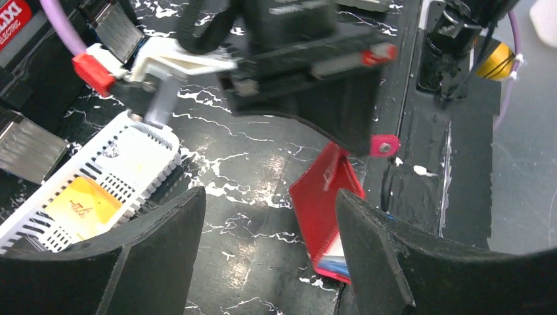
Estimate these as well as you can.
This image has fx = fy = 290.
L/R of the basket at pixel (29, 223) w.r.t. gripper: Left
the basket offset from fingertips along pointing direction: 8 centimeters
